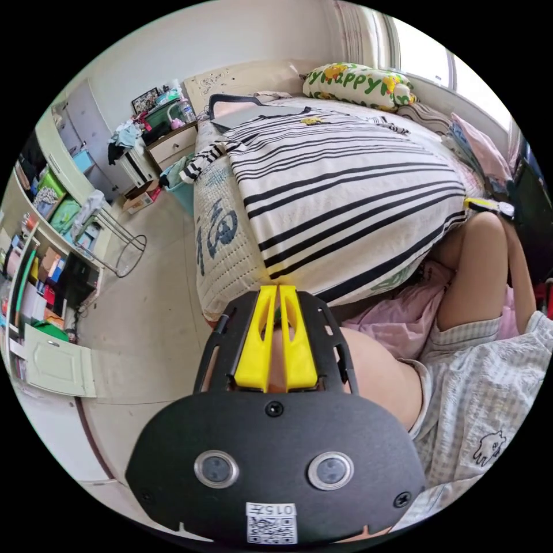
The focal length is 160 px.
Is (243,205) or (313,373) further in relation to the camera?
(243,205)

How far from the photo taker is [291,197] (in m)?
0.18

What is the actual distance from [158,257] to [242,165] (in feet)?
3.29

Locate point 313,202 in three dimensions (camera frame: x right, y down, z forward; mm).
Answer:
(39, -95, 178)

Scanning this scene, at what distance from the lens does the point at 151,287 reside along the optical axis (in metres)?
0.81

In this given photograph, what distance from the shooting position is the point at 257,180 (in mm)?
211

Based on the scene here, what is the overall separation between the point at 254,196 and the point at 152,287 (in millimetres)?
988

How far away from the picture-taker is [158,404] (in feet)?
1.73

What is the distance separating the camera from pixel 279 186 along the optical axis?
0.642 feet

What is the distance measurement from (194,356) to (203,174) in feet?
2.28

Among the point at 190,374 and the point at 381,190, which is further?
the point at 190,374

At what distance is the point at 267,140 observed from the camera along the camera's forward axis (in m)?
0.29

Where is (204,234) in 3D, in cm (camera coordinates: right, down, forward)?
(-11.3, -7.1, 21.7)

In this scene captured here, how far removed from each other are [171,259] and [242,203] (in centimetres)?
91.7

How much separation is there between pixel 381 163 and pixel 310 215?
0.21 meters

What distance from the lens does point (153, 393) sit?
0.55m

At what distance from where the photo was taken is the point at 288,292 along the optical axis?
113 millimetres

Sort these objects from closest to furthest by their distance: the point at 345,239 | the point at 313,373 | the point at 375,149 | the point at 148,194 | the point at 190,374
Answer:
the point at 313,373 → the point at 345,239 → the point at 375,149 → the point at 190,374 → the point at 148,194

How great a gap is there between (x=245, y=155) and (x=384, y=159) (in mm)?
284

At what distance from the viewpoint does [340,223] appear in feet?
0.54

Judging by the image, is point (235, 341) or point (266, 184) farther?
point (266, 184)

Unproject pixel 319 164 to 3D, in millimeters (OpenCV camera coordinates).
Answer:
(63, -189, 216)

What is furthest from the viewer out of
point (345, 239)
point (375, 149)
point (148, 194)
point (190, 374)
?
point (148, 194)
